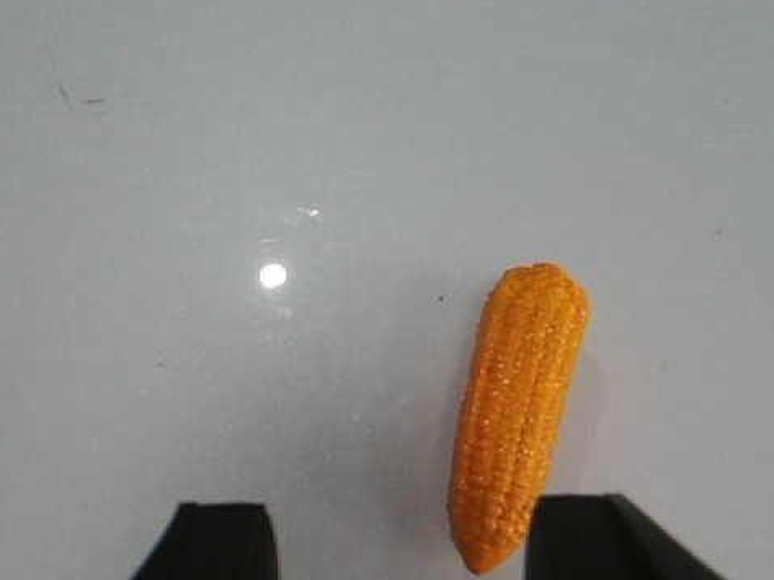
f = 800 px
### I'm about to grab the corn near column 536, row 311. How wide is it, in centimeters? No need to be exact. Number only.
4

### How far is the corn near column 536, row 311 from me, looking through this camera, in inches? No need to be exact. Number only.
14

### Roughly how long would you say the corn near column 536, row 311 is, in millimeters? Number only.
135

